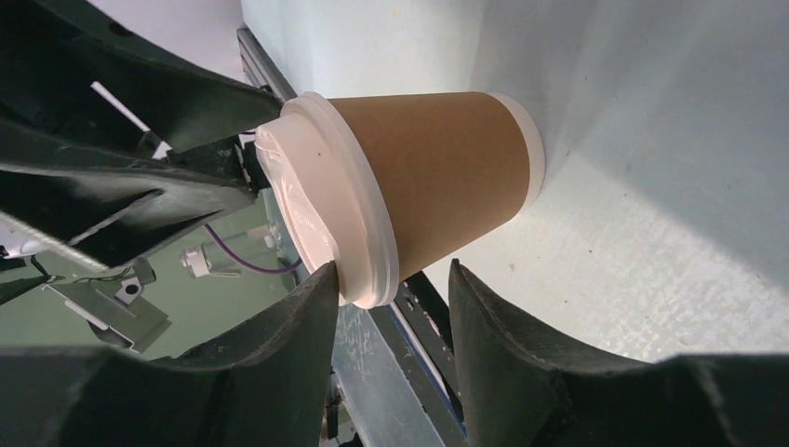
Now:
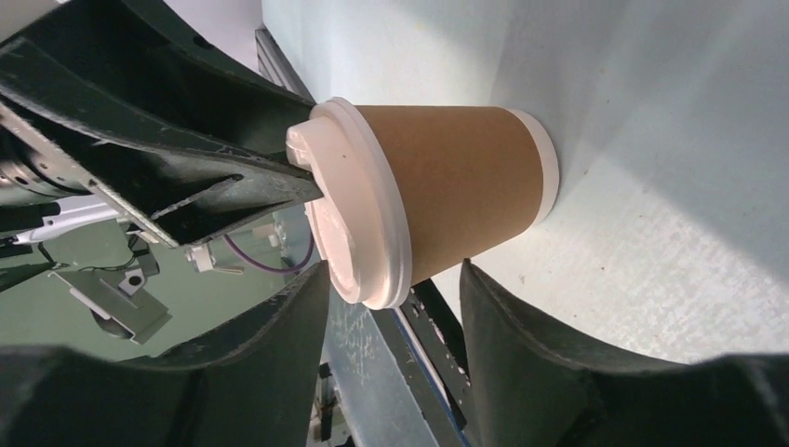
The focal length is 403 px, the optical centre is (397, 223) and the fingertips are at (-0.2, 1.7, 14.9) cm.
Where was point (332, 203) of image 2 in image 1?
[308, 204]
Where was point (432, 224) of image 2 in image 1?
[418, 218]
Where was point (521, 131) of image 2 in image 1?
[505, 116]
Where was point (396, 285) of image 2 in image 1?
[384, 284]
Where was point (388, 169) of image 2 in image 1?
[366, 164]
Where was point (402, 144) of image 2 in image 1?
[382, 137]
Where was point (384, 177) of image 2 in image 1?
[363, 173]
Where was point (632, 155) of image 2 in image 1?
[614, 133]
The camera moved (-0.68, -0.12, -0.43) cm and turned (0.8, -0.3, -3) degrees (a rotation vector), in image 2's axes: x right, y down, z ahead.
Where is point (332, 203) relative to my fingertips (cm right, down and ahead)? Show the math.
In image 1: (308, 204)
Lens distortion: small
With the camera's turn undone = (308, 204) rotated by (-0.8, 0.3, 3) degrees = (311, 205)
Parallax in x = 311 - 332 = -21 px
Pixels from centre = 311 - 397 = -86 px
Depth = (focal length · move right - pixels from centre · move ahead) / parallax = (403 · (-0.68) - (-86) · (-0.43)) / (-21) = (-274.04 - 36.98) / (-21) = -311.02 / (-21) = 14.8 cm
Right of the camera = (x - centre x) · depth / focal length = (332 - 397) · 14.8 / 403 = -2.4 cm
Down from the camera = (y - centre y) · depth / focal length = (203 - 223) · 14.8 / 403 = -0.7 cm
From the fingertips = (right, down, depth) - fingertips = (-2.4, -0.7, 14.8) - (-0.2, 1.7, 14.9) = (-2.2, -2.4, -0.1) cm
Between the fingers? no
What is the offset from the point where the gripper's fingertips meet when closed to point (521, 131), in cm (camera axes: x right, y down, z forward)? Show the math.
In image 1: (505, 116)
Lens distortion: small
With the camera's turn undone = (505, 116) rotated by (-0.8, 0.3, 3) degrees = (512, 128)
Parallax in x = 512 - 521 = -9 px, too small to triangulate
Estimated depth ≈ 17.6 cm
Right of the camera = (x - centre x) · depth / focal length = (521 - 397) · 17.6 / 403 = 5.4 cm
Down from the camera = (y - centre y) · depth / focal length = (131 - 223) · 17.6 / 403 = -4.0 cm
From the fingertips = (right, down, depth) - fingertips = (5.4, -4.0, 17.6) - (-0.2, 1.7, 14.9) = (5.6, -5.7, 2.7) cm
Between the fingers? no
